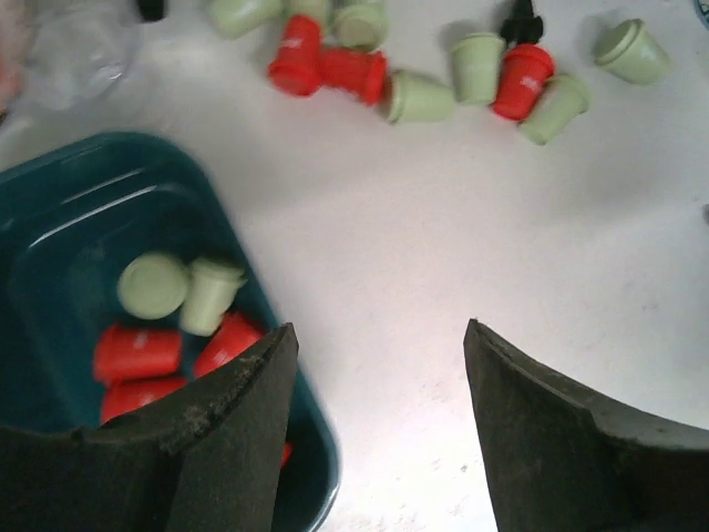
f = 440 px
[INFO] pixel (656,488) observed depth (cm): 5
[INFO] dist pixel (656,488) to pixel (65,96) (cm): 36
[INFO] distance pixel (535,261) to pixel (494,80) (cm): 13
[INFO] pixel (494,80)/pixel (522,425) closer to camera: pixel (522,425)
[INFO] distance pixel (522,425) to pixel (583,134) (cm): 30
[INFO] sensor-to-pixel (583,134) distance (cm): 32
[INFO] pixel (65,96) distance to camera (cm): 29
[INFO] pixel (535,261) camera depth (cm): 31
